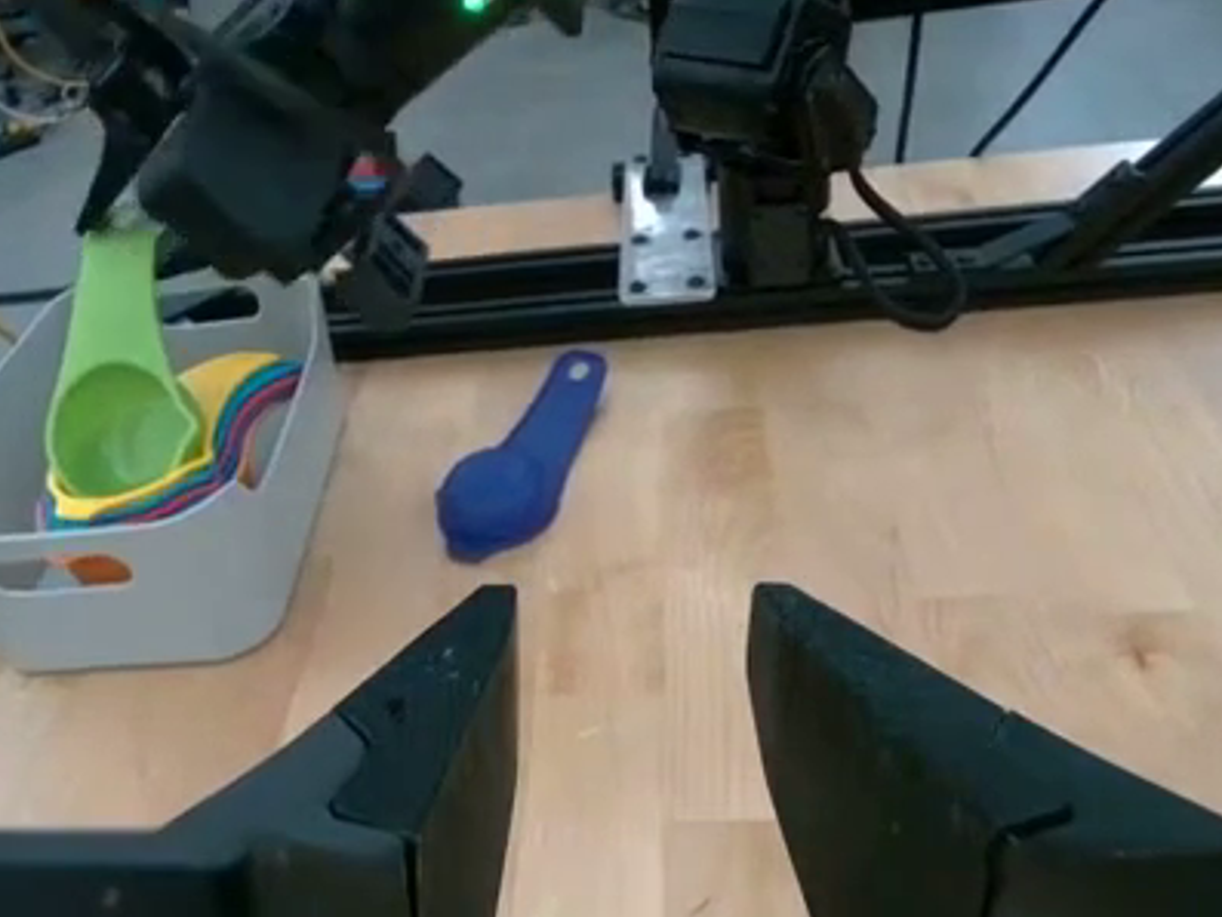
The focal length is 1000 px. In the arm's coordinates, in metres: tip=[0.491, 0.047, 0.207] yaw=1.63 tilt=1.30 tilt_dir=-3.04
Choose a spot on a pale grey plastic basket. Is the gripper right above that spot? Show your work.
Pale grey plastic basket: at (133, 540)
Spot straight below the gripper: below the image
Gap right in the image ≈ -0.174 m
Gap up in the image ≈ 0.192 m
Image right, in the arm's axes = (cos(yaw), sin(yaw)) = (cos(1.63), sin(1.63)) = (-0.059, 0.998)
Image up, in the arm's axes = (-sin(yaw), cos(yaw)) = (-0.998, -0.059)
Move = gap right * image right + gap up * image up = -0.174 * (-0.059, 0.998) + 0.192 * (-0.998, -0.059) = (-0.181, -0.185) m
Target = tip + move = (0.491, 0.047) + (-0.181, -0.185) = (0.310, -0.138) m
Distance to move = sqrt((-0.181)^2 + (-0.185)^2) = 0.259 m
Lined up (within 0.02 m)? 0.259 >= 0.02, so no
